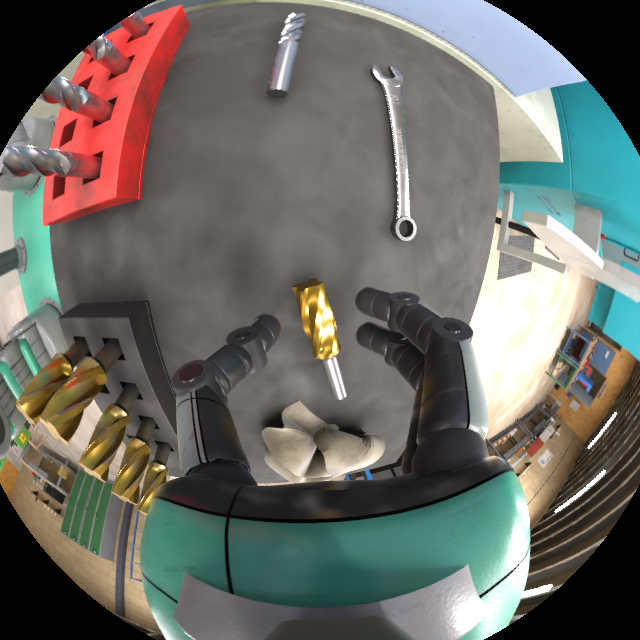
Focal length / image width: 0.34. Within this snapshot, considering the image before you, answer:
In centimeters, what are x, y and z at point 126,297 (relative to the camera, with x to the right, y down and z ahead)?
(-17.0, -2.0, 13.6)

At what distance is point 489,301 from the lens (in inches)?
63.24

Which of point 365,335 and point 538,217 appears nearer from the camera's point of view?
point 365,335

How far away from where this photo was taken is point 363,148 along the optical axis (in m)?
0.13

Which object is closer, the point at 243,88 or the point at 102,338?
the point at 243,88

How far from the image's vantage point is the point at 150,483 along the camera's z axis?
125 mm

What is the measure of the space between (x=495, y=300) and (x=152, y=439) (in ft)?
7.94

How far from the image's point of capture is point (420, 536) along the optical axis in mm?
16

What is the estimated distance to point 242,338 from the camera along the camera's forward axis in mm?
101

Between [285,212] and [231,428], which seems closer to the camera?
[231,428]

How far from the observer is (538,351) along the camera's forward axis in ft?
8.35

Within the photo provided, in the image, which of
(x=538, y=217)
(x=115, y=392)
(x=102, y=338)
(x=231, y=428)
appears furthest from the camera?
(x=538, y=217)

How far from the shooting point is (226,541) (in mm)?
17

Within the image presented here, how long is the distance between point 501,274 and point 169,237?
2296 millimetres

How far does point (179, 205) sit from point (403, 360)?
0.18m

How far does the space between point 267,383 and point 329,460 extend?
0.361ft

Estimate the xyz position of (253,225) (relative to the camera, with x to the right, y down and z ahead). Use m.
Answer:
(-0.048, -0.068, 0.140)

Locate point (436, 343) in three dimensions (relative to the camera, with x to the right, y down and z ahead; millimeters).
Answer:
(41, 8, 68)

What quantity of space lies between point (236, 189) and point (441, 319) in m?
0.15

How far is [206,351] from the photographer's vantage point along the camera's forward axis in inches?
6.91

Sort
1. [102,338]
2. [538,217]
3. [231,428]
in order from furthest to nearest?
[538,217] > [102,338] > [231,428]

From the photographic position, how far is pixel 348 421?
0.844ft

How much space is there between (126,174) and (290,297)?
162 mm
